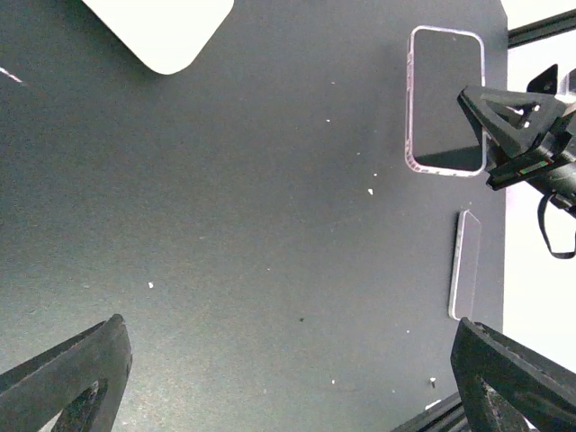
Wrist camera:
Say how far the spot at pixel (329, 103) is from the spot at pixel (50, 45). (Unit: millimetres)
It's about 185 mm.
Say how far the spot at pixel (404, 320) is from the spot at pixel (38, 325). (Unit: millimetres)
It's about 319 mm.
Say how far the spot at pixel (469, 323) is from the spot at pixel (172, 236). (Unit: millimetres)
It's about 138 mm.
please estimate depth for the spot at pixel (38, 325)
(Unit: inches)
The camera is 5 in from the spot at pixel (38, 325).
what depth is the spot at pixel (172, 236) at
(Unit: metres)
Close to 0.18 m.
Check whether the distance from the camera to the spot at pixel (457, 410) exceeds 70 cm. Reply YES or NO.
NO
